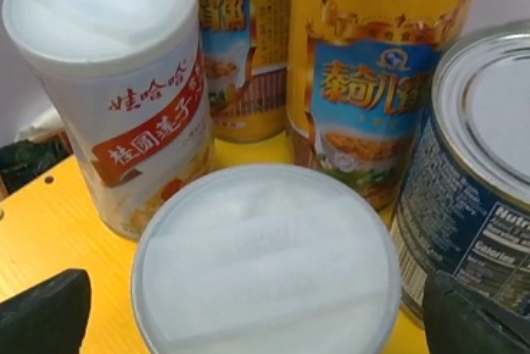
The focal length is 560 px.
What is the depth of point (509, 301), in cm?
20.5
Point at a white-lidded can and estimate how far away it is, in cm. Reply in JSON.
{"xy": [99, 15], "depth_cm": 18.4}
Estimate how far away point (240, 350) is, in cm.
12.6
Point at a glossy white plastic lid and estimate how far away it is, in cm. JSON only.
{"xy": [265, 284], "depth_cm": 13.3}
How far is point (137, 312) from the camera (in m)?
0.13
